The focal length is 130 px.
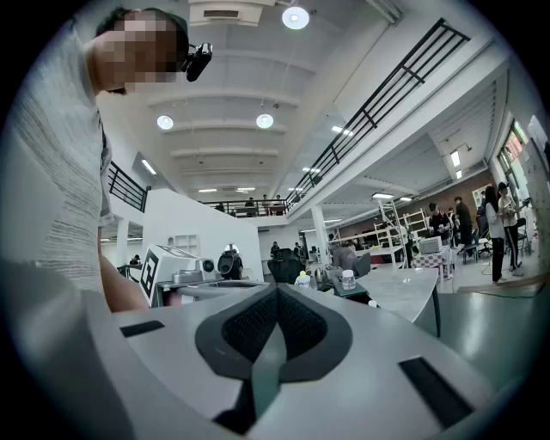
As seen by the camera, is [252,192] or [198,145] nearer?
[198,145]

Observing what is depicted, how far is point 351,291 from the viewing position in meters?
0.607

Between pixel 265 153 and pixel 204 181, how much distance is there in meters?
4.038

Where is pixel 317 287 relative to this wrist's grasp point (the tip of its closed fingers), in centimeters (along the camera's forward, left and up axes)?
(298.9, -103.8, -169.8)

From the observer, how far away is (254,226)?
4.310m

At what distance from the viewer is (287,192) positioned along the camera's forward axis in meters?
8.821

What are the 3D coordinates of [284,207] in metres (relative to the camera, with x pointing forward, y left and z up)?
(6.260, -0.287, 0.642)

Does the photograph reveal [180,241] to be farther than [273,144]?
No

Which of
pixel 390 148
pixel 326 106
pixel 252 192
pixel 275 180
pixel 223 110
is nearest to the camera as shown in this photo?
pixel 390 148

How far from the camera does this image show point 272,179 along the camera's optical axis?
7639 mm

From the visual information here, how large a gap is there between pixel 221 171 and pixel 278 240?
4.827 m

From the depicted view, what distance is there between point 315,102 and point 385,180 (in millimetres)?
3293

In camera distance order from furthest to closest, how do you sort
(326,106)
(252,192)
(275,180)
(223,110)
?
(252,192), (275,180), (223,110), (326,106)

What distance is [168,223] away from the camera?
3.360 m

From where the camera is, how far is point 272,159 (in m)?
6.455

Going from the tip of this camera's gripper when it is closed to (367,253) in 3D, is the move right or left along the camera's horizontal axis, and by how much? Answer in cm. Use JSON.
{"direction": "right", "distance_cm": 163.4}

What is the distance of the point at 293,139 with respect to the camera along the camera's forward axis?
16.048 ft

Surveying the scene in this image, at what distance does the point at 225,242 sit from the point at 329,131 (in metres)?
5.943

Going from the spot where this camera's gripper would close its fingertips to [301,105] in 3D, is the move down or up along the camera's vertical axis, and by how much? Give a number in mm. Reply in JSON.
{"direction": "up", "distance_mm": 4426}

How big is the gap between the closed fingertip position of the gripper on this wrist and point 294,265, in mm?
1802

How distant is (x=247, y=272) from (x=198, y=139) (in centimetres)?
576.1

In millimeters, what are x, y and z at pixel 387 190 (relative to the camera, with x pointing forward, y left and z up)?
(3535, -3662, 1023)

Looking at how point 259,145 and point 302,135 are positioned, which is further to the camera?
point 259,145

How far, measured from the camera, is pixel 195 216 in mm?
3714

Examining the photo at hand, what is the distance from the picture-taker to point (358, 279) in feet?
3.412

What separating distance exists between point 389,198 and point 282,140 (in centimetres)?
516.0

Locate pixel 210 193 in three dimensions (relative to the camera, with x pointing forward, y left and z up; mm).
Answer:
(7854, 4481, 1775)
